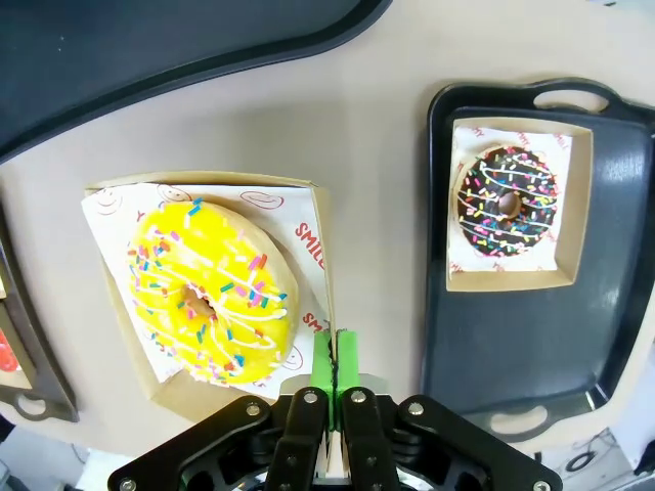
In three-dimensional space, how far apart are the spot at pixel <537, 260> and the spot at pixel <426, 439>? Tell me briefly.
Approximately 289 millimetres.
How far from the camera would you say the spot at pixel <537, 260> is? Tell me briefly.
Roughly 315 millimetres from the viewpoint.
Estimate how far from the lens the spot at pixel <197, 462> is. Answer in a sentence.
The camera is 76 millimetres from the spot at pixel <197, 462>.
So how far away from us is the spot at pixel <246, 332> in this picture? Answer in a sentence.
That's 153 millimetres.
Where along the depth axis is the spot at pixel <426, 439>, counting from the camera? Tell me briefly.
Close to 87 millimetres.
